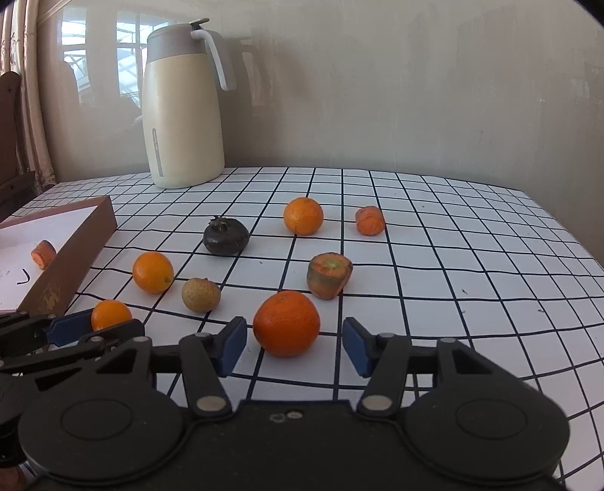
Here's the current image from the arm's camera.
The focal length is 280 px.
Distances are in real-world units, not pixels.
I'd like to know the distance between point <294, 309> and point <195, 56>. Answer: around 40.6 centimeters
Could you tell me how far apart point <398, 122> and point <82, 168> really are? Answer: around 77.8 centimeters
What distance separates point <498, 270> from point <262, 118>? Answer: around 44.8 centimeters
